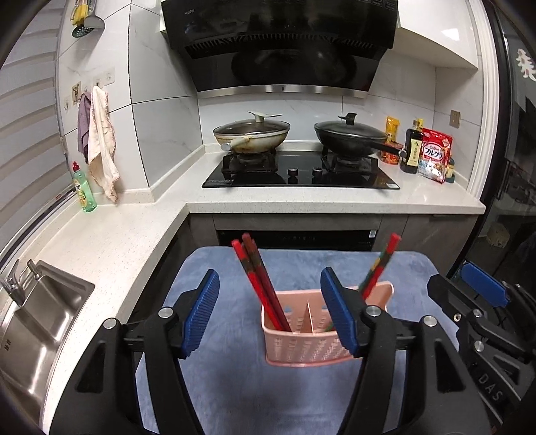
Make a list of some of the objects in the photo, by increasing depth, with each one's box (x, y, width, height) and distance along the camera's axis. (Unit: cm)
1. red chopstick: [231, 240, 53, 91], 21.4 cm
2. red chopstick: [242, 233, 50, 99], 22.3 cm
3. red chopstick: [359, 233, 42, 67], 22.6 cm
4. pink plastic basket: [261, 281, 133, 86], 26.9 cm
5. black frying pan: [315, 113, 85, 46], 68.5 cm
6. white wok with lid: [213, 111, 77, 43], 70.6 cm
7. red snack bag: [418, 128, 35, 55], 74.1 cm
8. dark sauce bottle: [400, 119, 23, 55], 80.3 cm
9. black gas stove: [202, 149, 198, 41], 84.0 cm

